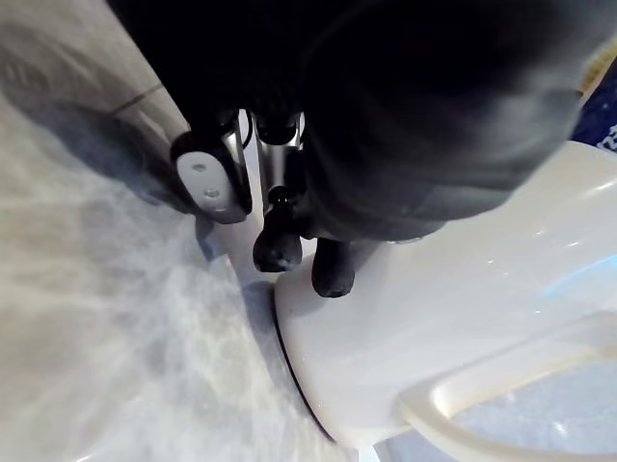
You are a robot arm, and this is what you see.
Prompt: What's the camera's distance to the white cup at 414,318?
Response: About 116 millimetres.

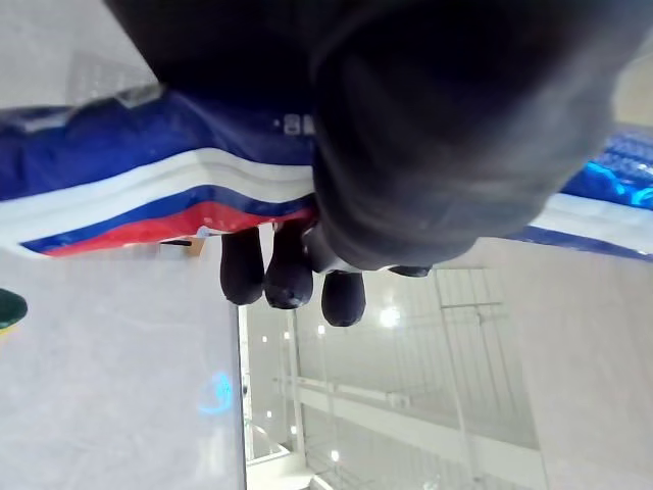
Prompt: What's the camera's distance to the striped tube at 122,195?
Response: About 74 millimetres.

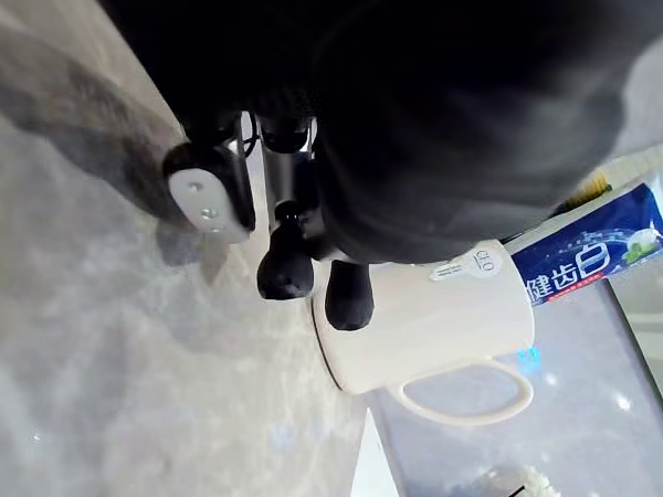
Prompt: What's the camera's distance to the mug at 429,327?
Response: About 180 millimetres.

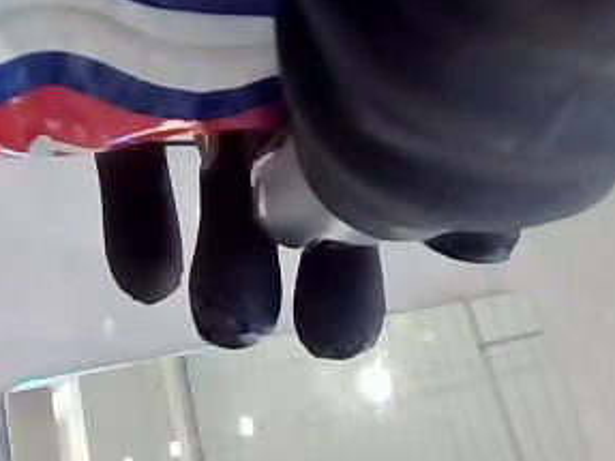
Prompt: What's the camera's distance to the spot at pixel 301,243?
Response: About 103 millimetres.

